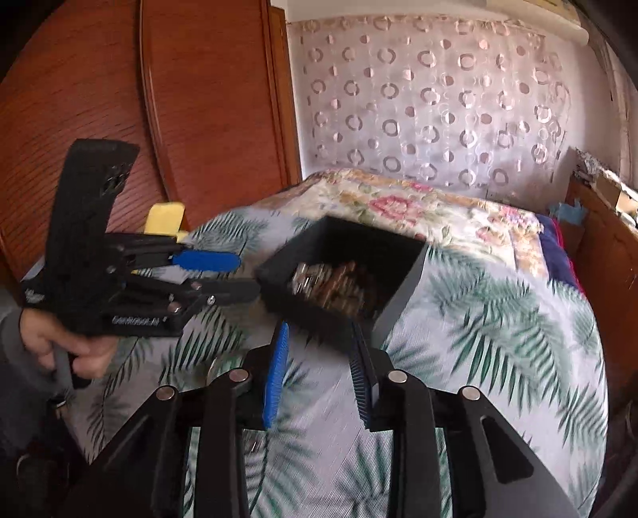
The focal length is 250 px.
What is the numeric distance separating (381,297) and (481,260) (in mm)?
168

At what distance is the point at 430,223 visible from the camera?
921 millimetres

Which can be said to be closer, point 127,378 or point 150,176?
point 127,378

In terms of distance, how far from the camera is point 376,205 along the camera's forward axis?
107.4 centimetres

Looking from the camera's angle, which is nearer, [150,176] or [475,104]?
[150,176]

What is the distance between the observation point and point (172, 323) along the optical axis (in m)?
0.106

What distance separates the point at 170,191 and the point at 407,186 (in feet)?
3.825

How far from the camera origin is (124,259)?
141 mm

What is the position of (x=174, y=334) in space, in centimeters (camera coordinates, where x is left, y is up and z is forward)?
(7.4, -3.4, 10.8)

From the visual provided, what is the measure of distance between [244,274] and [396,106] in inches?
75.87

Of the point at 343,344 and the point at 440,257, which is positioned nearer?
the point at 343,344

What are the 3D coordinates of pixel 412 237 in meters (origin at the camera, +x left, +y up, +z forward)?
(-0.097, 0.032, 0.237)

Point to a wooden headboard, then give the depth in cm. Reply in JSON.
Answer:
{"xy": [160, 100], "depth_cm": 58.9}

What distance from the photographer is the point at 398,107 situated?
1.555 m

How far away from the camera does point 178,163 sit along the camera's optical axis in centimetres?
77.3

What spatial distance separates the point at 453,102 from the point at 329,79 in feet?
3.422

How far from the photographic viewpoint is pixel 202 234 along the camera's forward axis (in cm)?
41.6

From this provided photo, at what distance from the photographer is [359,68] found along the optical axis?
4.844 ft
